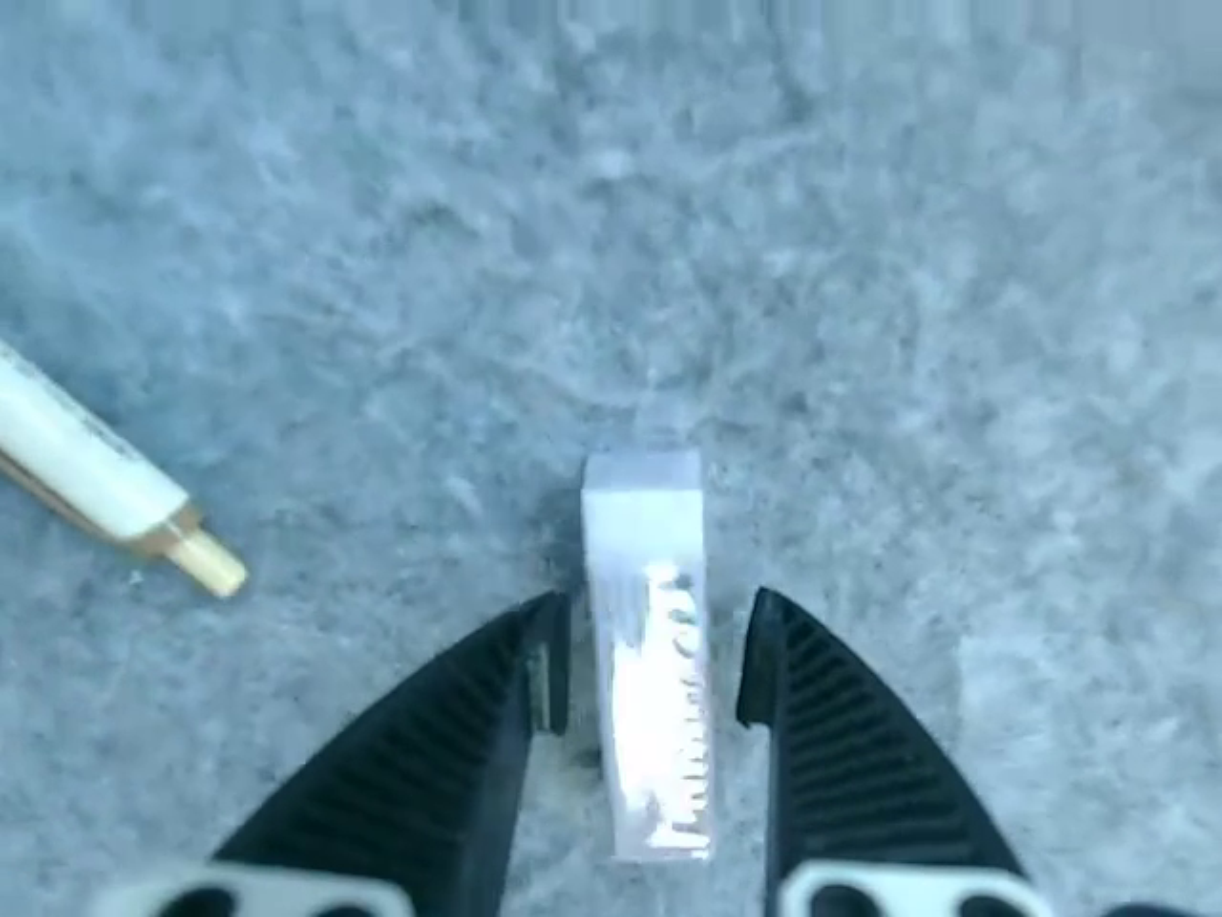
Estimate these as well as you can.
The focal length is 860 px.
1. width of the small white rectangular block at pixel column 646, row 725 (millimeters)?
I'd estimate 15 millimeters.
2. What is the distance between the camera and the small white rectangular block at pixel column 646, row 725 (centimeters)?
Its depth is about 12.2 centimeters.
